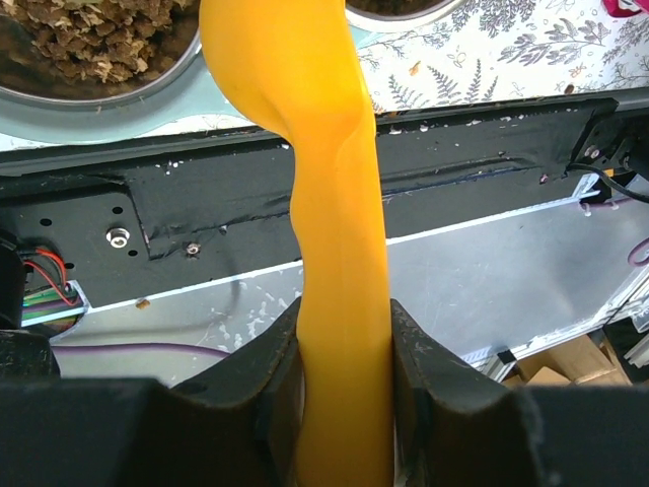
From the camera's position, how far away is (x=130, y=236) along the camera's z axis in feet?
1.031

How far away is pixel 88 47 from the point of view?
0.198 m

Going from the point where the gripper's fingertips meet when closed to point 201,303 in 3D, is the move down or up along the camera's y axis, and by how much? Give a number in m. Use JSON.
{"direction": "down", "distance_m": 0.033}

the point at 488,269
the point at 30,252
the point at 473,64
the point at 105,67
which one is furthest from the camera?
the point at 488,269

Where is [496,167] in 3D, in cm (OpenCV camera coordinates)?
(16.5, -7.3, 40.8)

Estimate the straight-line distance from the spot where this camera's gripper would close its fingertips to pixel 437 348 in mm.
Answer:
58

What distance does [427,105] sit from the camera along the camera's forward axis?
1.076 feet

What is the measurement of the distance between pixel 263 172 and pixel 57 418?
0.961 ft

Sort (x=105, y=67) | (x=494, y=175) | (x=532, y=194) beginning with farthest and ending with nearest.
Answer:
1. (x=532, y=194)
2. (x=494, y=175)
3. (x=105, y=67)

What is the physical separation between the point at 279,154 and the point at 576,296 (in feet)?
2.159

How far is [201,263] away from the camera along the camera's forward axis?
35.5 centimetres

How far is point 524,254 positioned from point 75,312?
49.6 cm

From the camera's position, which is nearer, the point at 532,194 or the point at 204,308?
the point at 204,308

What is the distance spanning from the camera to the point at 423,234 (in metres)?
0.439

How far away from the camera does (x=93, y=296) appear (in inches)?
13.36

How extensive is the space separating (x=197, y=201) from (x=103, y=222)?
0.061 m

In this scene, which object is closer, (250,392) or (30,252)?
(250,392)

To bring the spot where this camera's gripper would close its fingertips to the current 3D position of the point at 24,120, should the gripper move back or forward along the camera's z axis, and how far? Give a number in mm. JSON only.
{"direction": "forward", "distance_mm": 48}

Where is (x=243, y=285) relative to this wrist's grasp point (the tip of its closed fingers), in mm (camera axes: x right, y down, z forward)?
(-79, 17, 244)

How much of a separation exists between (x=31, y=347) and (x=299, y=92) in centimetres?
18.5

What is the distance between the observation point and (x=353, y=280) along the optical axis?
4.05 inches

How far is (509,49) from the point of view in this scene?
31.8 cm

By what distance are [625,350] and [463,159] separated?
134.0 cm

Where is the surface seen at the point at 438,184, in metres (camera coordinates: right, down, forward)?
(0.105, -0.054, 0.393)

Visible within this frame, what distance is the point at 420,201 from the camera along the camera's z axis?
0.401 metres

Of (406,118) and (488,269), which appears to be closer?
(406,118)

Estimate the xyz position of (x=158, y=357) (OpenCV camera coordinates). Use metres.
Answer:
(-0.155, 0.107, 0.419)
